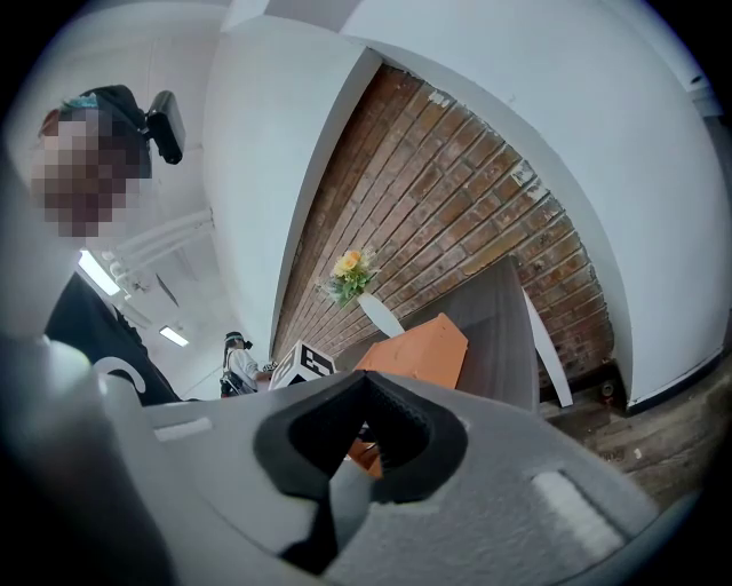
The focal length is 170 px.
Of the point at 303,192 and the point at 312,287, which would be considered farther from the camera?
the point at 312,287

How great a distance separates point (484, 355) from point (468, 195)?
0.42 meters

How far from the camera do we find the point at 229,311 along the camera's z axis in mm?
3627

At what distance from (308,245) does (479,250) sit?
0.82 m

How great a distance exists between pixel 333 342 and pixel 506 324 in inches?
49.89

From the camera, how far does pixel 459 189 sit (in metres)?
0.42

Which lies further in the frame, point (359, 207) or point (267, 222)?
point (267, 222)

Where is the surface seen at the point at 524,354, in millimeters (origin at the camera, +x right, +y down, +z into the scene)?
(204, 83, 172)

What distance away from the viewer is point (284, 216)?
28.23 inches

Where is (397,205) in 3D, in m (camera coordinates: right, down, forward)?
(0.103, -0.287, 0.547)

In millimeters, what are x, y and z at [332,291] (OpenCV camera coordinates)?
(-127, 3, 625)

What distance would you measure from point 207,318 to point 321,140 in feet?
15.08

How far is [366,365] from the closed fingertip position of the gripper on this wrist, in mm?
317

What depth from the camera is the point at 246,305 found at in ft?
7.07

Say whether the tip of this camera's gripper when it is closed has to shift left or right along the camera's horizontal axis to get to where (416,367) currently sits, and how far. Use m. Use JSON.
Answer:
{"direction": "right", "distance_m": 0.074}

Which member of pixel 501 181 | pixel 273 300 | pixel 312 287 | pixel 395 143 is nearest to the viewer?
pixel 501 181

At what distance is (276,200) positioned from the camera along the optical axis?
69.6 centimetres

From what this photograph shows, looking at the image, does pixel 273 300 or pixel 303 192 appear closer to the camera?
pixel 303 192

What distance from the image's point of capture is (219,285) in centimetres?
273.8

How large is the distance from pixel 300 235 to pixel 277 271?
0.33 metres

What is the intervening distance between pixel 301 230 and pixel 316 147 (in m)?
0.42

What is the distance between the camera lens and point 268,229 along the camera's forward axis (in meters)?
0.85

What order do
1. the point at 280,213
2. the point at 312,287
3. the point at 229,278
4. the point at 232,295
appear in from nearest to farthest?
the point at 280,213
the point at 312,287
the point at 229,278
the point at 232,295

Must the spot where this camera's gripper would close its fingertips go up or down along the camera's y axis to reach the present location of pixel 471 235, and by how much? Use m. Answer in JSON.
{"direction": "up", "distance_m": 0.219}

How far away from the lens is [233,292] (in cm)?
240.1

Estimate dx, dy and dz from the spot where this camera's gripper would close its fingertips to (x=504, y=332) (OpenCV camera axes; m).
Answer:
(0.231, 0.016, 0.128)

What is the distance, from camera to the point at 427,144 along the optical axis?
1.302ft
